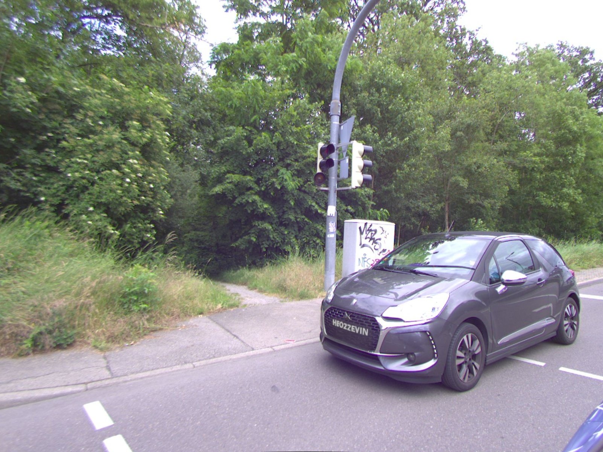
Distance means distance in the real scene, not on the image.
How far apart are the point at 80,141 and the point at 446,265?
23.1 ft

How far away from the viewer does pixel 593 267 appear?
13016mm

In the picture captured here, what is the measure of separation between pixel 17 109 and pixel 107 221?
2.47 meters

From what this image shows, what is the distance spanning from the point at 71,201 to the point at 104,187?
931mm

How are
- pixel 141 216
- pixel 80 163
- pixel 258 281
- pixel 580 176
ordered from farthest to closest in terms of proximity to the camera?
1. pixel 580 176
2. pixel 258 281
3. pixel 141 216
4. pixel 80 163

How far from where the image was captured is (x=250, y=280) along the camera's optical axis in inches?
376

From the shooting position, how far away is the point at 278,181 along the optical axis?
11.1 metres

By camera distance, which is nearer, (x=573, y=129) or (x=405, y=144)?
(x=405, y=144)

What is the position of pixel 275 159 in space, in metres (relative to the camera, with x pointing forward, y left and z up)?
(11.29, 0.77, 1.92)

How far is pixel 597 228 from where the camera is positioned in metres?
26.3

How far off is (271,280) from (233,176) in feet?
11.2

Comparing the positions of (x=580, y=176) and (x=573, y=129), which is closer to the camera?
(x=573, y=129)

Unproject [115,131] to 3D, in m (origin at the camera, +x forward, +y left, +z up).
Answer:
(8.30, 4.09, 2.01)

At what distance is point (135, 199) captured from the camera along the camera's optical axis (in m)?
7.42

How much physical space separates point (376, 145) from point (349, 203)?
2.16m

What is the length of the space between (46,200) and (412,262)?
23.0 feet

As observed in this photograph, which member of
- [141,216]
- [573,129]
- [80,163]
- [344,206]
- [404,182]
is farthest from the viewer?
[573,129]

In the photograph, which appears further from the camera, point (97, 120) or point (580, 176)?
point (580, 176)

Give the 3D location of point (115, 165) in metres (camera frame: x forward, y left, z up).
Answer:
(7.73, 3.80, 1.20)

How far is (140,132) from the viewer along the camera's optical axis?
7.61 metres

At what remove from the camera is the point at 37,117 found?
777cm

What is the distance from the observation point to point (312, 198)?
11.6 m

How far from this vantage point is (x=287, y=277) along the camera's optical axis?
27.4 ft
